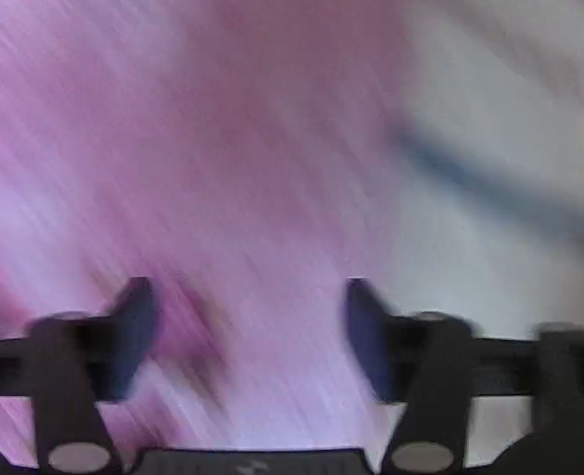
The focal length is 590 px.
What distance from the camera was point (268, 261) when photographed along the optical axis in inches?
8.98

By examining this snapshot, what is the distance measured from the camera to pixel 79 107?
0.721 ft

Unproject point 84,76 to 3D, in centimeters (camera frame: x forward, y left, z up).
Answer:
(22.5, 8.6, 6.6)

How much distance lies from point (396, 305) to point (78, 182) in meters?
0.136

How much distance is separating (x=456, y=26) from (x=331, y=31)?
8.9cm

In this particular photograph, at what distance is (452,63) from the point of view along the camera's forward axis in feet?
1.009

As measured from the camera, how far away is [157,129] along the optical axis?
0.230 m

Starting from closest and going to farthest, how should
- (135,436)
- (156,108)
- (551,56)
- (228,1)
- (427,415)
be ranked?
(427,415) → (135,436) → (156,108) → (228,1) → (551,56)

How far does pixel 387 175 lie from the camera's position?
0.865 feet

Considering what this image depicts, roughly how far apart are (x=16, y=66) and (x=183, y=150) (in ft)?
0.259

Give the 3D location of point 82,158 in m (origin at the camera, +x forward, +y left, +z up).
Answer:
(0.213, 0.080, 0.029)

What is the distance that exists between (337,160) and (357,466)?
0.663ft

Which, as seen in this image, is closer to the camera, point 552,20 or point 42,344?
point 42,344

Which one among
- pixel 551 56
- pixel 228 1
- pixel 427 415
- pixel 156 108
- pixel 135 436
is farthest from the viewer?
pixel 551 56

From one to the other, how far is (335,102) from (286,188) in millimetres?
55

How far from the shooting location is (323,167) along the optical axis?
0.254 m

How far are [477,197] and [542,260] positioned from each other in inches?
1.89

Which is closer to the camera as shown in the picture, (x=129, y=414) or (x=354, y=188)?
(x=129, y=414)

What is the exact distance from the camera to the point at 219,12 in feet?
0.868

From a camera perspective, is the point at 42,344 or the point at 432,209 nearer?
the point at 42,344

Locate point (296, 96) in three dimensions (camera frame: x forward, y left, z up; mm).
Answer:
(263, -2, 64)

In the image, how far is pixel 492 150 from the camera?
0.955 ft

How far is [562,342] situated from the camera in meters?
0.094
